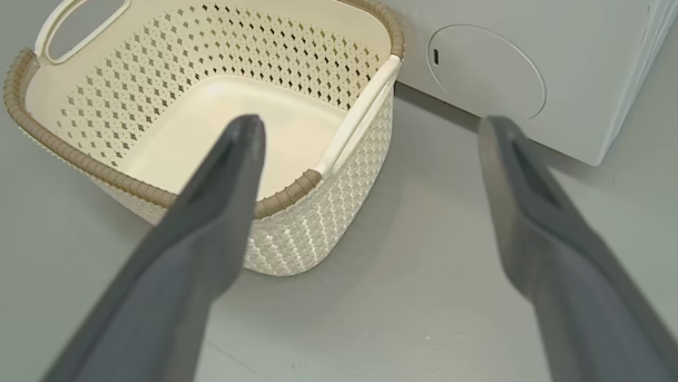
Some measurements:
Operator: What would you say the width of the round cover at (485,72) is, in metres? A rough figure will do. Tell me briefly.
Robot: About 0.11 metres across.
